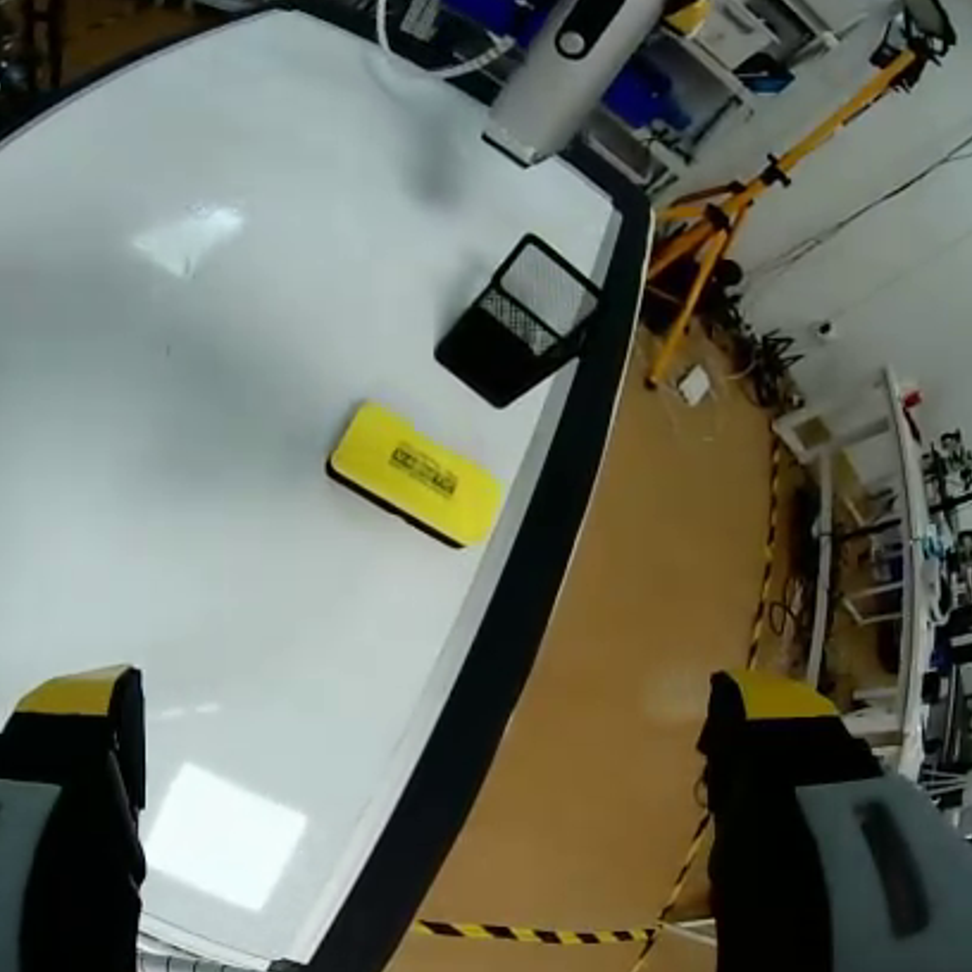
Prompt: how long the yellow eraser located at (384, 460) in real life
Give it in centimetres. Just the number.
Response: 11

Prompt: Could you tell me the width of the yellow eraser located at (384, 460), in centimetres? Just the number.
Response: 5

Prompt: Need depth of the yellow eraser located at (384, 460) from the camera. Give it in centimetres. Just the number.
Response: 31

